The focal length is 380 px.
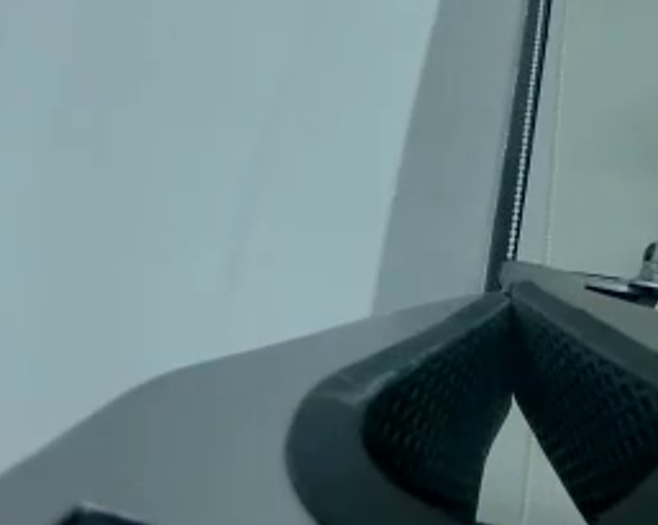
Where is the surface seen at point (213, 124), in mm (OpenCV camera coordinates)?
(-85, -90, 277)

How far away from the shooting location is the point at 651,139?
259mm

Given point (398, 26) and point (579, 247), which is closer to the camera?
point (398, 26)

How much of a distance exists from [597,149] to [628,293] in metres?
0.160

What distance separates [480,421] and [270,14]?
0.898 ft

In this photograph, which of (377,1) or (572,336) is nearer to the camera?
(572,336)

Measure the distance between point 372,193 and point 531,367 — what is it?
0.128 metres

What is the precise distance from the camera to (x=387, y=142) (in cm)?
19.7

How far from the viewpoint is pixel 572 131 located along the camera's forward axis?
1.002ft

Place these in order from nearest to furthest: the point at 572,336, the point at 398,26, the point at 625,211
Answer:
the point at 572,336
the point at 398,26
the point at 625,211

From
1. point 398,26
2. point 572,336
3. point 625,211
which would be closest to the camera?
point 572,336

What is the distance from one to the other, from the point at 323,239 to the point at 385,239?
1.44 inches

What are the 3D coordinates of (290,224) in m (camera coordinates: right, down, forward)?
(-0.022, -0.021, 0.237)

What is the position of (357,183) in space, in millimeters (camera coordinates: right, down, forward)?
(14, -41, 210)

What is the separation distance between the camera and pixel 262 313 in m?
0.253

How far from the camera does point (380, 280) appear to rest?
8.27 inches

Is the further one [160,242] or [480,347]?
[160,242]

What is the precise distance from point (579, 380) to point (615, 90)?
1.128 ft

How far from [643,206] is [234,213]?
13.18 inches

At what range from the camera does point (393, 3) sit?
19.3 centimetres

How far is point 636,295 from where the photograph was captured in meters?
0.212

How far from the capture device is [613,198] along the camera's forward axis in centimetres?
28.9

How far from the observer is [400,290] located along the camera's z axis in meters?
0.231
